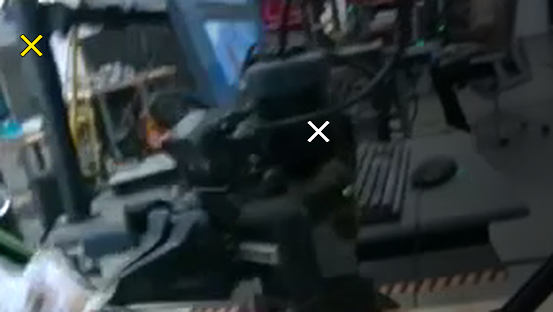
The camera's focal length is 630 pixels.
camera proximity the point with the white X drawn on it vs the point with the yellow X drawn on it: the point with the white X drawn on it
